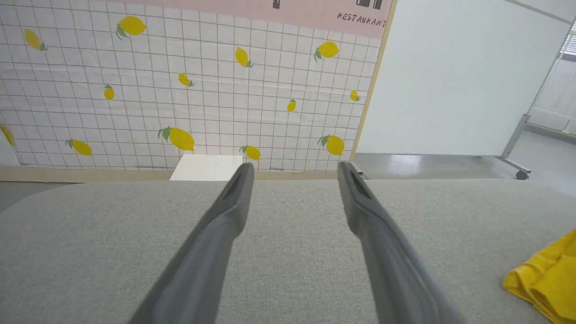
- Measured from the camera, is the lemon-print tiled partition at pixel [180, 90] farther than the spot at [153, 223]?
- Yes.
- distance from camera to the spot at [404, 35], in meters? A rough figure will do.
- 0.92 meters.
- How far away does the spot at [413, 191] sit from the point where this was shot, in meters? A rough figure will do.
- 0.38 meters.
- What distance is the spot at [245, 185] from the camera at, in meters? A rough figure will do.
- 0.09 meters.
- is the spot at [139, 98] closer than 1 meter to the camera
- Yes.
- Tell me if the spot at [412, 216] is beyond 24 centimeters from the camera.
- Yes.
